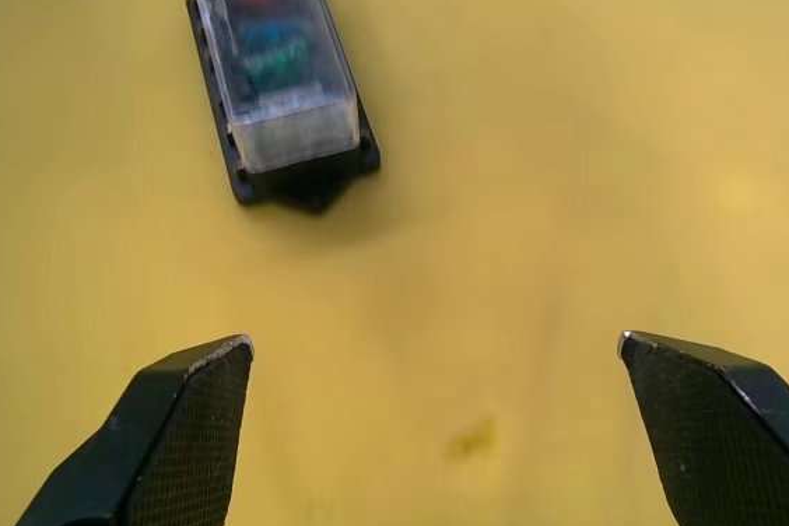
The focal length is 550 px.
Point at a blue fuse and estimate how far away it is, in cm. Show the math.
Position in the image: (259, 35)
Endpoints: (241, 36), (307, 33)
Size in pixels = sqrt((307 - 241)^2 + (36 - 33)^2) = 66 px
Real size: about 2.1 cm
Distance = focal length * real size / size in pixels = 550 * 2.1 / 66 = 17.5 cm
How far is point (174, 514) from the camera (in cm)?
6.7
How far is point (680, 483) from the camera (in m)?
0.08
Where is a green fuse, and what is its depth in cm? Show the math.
Position in the image: (279, 69)
Endpoints: (251, 79), (309, 57)
Size in pixels = sqrt((309 - 251)^2 + (79 - 57)^2) = 62 px
Real size: about 1.9 cm
Distance = focal length * real size / size in pixels = 550 * 1.9 / 62 = 16.9 cm
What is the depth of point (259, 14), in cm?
17.7
